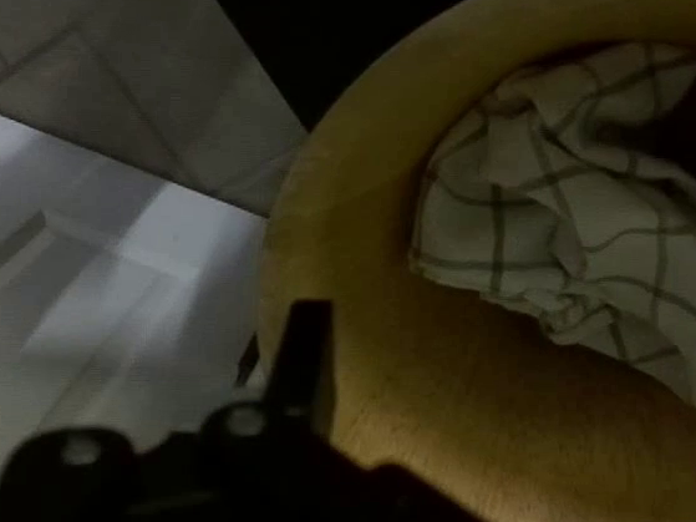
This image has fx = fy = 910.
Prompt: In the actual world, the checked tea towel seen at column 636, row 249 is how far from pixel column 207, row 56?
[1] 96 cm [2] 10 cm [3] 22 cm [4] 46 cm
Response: [1] 96 cm

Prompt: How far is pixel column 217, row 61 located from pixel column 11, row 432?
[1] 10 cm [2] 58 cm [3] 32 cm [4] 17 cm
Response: [2] 58 cm

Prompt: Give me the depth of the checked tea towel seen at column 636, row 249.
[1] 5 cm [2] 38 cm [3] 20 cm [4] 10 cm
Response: [2] 38 cm

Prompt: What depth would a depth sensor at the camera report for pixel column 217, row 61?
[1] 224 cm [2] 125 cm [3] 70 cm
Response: [2] 125 cm

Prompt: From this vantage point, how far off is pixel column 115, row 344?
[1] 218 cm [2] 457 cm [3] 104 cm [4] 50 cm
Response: [3] 104 cm

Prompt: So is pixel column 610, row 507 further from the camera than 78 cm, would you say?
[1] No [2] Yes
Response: [1] No

